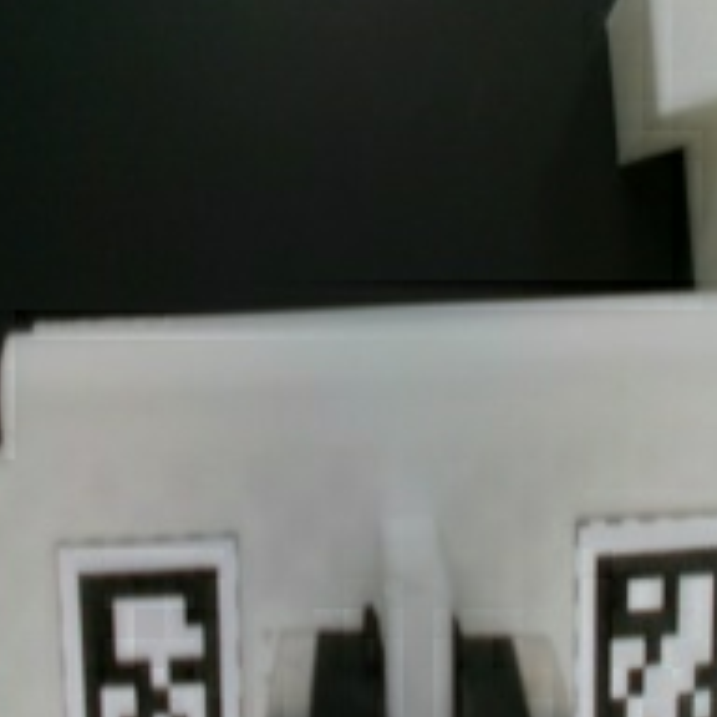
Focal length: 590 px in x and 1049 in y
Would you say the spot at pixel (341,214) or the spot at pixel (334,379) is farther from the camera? The spot at pixel (341,214).
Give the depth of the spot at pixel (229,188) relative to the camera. 15.7cm.
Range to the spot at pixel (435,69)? 14.9cm.
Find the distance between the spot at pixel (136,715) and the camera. 11.8cm.
